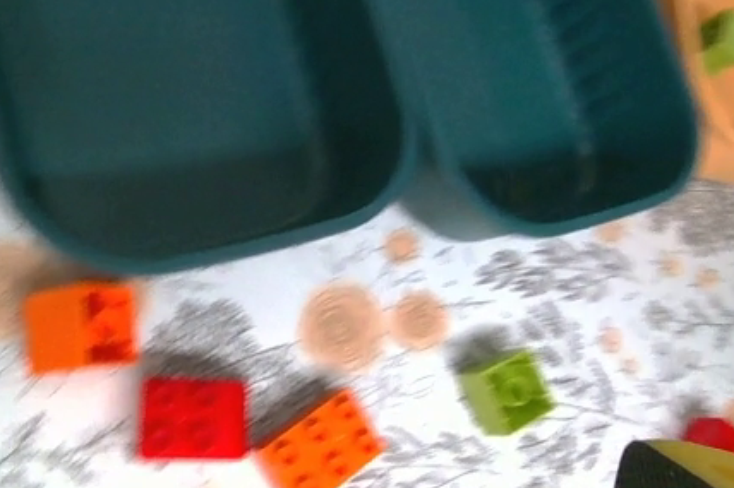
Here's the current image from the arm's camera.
- The orange lego at (321, 449) doesn't move. Which way, right or left, does the red lego at (192, 416) need to travel in the image to reach it?
A. right
B. left
- A
- Can you tell me if the red lego at (192, 416) is right or left of the green lego at (505, 389) in this shot?
A. left
B. right
- A
- Does the gripper undershoot the green lego at (505, 389) with its fingertips when it advances 23 cm in its pointing direction?
A. No
B. Yes
- A
